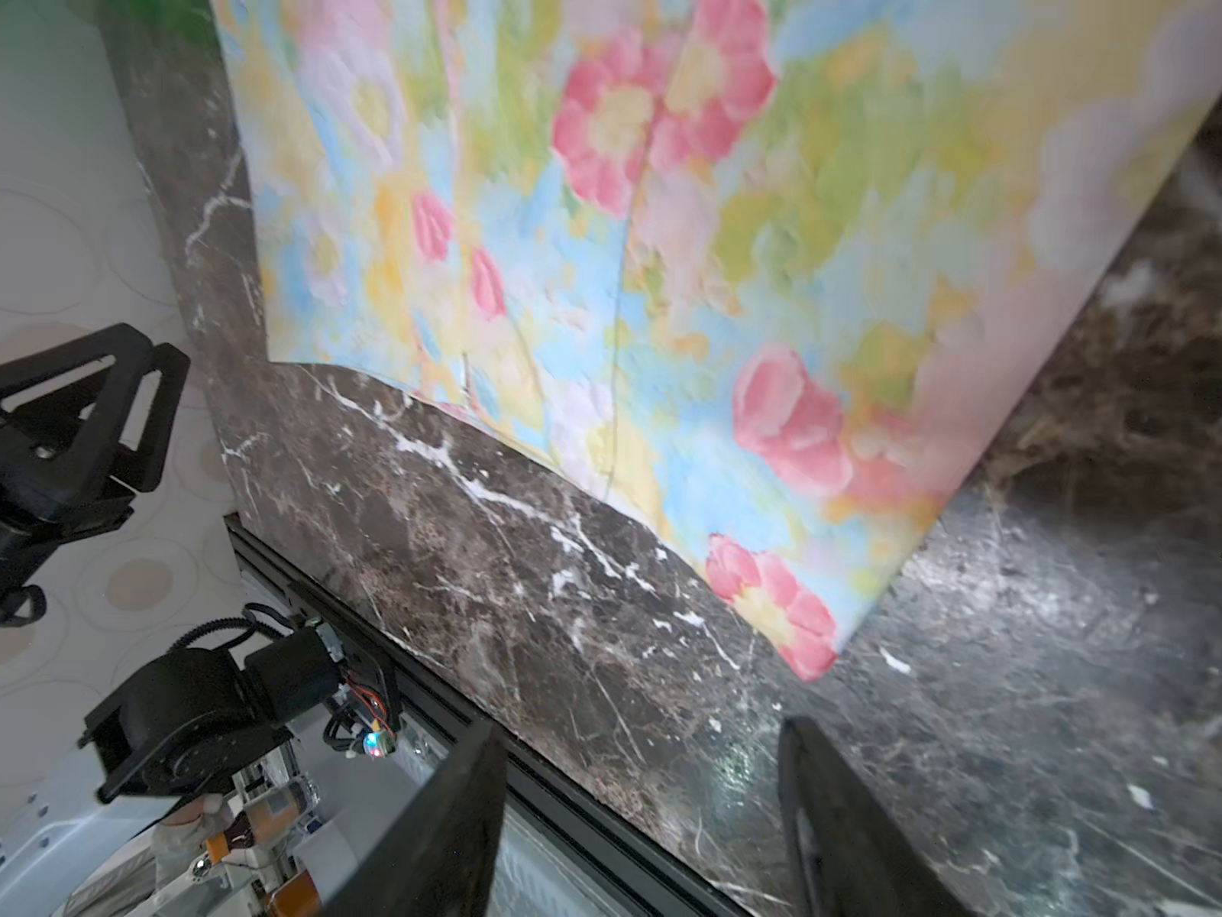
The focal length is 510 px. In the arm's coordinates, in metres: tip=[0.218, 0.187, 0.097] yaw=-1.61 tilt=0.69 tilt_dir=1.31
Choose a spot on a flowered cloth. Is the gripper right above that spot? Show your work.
Flowered cloth: pixel (727, 243)
Going straight down, the gripper lands at: (805, 564)
Gap right in the image ≈ -0.028 m
Gap up in the image ≈ 0.084 m
Image right, in the arm's axes = (cos(yaw), sin(yaw)) = (cos(-1.61), sin(-1.61)) = (-0.039, -0.999)
Image up, in the arm's axes = (-sin(yaw), cos(yaw)) = (0.999, -0.039)
Move = gap right × image right + gap up × image up = -0.028 × (-0.039, -0.999) + 0.084 × (0.999, -0.039) = (0.085, 0.025) m
Target = tip + move = (0.218, 0.187) + (0.085, 0.025) = (0.303, 0.212) m
Length of the move = √(0.085² + 0.025²) = 0.089 m
Lined up (within 0.02 m)? 0.089 ≥ 0.02, so no
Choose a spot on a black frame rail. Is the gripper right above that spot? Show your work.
Black frame rail: pixel (645, 880)
Going straight down, the gripper lands at: (805, 564)
Gap right in the image ≈ -0.066 m
Gap up in the image ≈ -0.201 m
Image right, in the arm's axes = (cos(yaw), sin(yaw)) = (cos(-1.61), sin(-1.61)) = (-0.039, -0.999)
Image up, in the arm's axes = (-sin(yaw), cos(yaw)) = (0.999, -0.039)
Move = gap right × image right + gap up × image up = -0.066 × (-0.039, -0.999) + (-0.201) × (0.999, -0.039) = (-0.198, 0.074) m
Target = tip + move = (0.218, 0.187) + (-0.198, 0.074) = (0.020, 0.261) m
Length of the move = √((-0.198)² + 0.074²) = 0.211 m
Lined up (within 0.02 m)? 0.211 ≥ 0.02, so no
